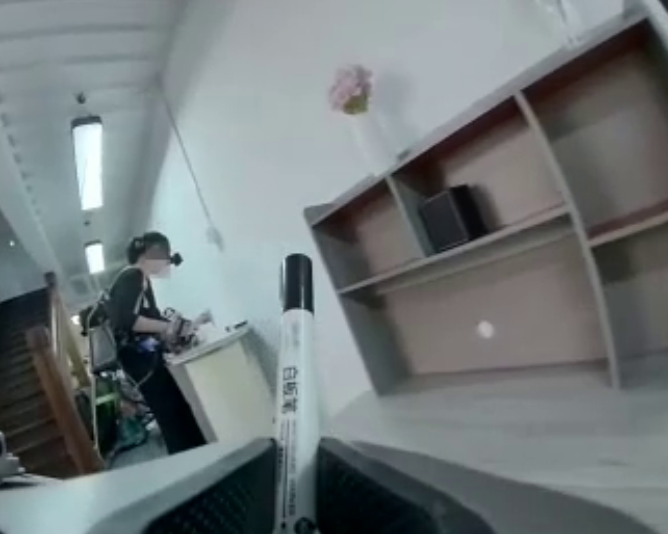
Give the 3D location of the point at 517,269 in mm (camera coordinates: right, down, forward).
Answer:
(382, 1, 618)

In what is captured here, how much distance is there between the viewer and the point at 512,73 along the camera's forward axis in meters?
0.530

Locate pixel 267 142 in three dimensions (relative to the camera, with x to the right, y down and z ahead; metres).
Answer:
(-0.246, -0.478, 1.143)

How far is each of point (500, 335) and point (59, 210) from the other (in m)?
3.462

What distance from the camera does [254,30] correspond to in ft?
3.350

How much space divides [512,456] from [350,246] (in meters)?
0.651

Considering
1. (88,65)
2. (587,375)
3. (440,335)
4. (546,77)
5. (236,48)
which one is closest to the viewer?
(546,77)

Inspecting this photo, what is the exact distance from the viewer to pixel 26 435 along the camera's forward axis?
66.82 inches

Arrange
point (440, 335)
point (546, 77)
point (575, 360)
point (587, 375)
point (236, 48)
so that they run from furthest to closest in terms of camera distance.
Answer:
point (236, 48) → point (440, 335) → point (575, 360) → point (587, 375) → point (546, 77)

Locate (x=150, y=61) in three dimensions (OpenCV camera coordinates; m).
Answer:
(-1.102, -1.314, 1.589)

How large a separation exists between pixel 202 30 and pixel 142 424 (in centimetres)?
309.5

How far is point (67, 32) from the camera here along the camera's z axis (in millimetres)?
1081

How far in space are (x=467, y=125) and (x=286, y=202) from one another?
29.93 inches

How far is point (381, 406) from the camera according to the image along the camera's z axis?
755 millimetres

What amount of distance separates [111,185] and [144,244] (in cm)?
165.6

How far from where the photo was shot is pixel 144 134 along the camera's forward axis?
2140mm

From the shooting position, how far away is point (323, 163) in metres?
0.971

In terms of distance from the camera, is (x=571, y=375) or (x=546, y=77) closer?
(x=546, y=77)

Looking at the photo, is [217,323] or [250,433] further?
[217,323]

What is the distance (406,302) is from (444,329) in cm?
12.3

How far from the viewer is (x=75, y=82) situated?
1.383 meters

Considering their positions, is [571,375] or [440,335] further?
[440,335]

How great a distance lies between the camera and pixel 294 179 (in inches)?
43.02
